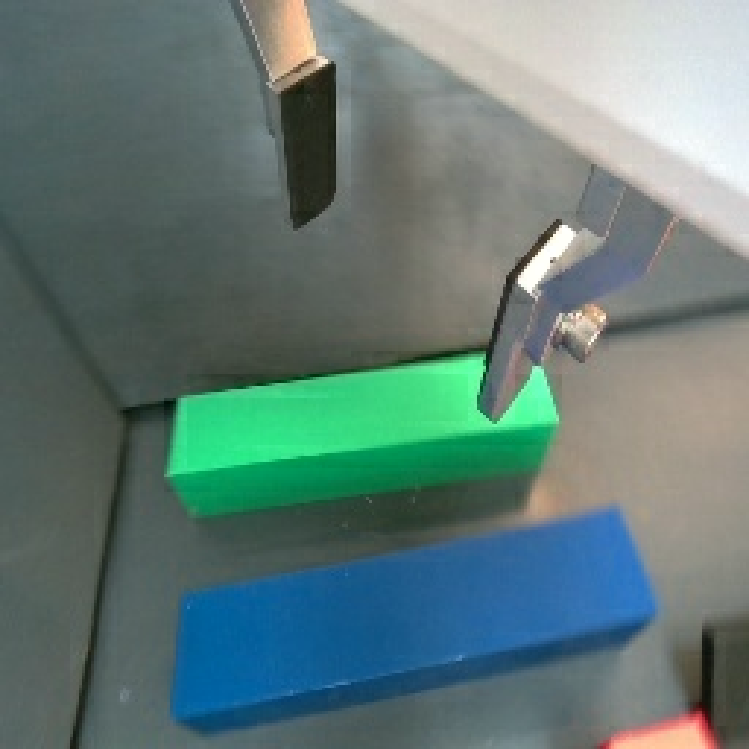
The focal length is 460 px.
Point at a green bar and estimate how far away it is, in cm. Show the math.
Pixel: (411, 425)
Opposite edges: (171, 458), (554, 406)
Span in pixels = sqrt((554 - 171)^2 + (458 - 406)^2) = 387 px
Real span ≈ 19.8 cm
Depth = focal length * real span / span in pixels = 460 * 19.8 / 387 = 23.5 cm
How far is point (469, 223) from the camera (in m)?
0.284
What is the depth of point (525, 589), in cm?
19.3
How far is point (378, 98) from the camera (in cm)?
27.4
